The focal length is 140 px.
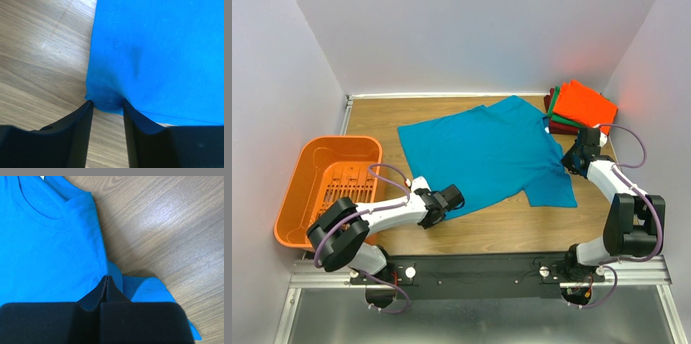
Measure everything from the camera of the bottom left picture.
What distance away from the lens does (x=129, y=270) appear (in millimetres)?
208

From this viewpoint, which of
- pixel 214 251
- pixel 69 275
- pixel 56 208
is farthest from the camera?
pixel 69 275

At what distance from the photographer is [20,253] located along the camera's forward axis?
262 mm

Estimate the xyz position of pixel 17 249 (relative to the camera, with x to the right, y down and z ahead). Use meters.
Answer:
(-0.184, -0.021, 0.262)

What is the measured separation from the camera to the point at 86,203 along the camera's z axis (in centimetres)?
18.9

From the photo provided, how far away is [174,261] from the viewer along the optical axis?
7.37 inches

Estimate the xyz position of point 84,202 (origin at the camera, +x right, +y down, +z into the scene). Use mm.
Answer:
(-40, -81, 188)

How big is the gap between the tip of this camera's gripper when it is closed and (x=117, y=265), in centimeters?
6.5

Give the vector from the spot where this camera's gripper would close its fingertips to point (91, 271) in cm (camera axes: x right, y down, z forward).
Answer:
(-2.8, -0.3, 7.1)

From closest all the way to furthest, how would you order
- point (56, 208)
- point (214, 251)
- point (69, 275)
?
point (214, 251) < point (56, 208) < point (69, 275)

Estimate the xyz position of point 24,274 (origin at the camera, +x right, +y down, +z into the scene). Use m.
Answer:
(-0.178, 0.028, 0.272)

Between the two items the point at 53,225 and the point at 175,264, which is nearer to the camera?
the point at 175,264

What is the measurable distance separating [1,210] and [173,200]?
11.54 inches

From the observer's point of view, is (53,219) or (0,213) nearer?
(53,219)

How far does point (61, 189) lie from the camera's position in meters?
0.211

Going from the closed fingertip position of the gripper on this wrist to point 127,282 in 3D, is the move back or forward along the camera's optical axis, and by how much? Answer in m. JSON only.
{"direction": "forward", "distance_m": 0.058}

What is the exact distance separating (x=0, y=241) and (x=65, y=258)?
5.89 inches

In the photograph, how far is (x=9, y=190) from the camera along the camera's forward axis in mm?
236

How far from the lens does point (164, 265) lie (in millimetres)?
192

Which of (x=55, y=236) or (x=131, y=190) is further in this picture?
(x=55, y=236)

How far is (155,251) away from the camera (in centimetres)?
19.2

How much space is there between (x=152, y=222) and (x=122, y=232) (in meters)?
0.044

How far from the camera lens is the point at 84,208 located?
18.7 centimetres

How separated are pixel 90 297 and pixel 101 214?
0.487ft

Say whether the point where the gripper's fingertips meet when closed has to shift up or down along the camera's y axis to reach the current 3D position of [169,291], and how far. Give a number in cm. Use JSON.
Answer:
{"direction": "down", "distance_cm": 2.4}

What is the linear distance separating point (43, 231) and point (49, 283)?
3.84 inches

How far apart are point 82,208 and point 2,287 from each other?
10.22 inches
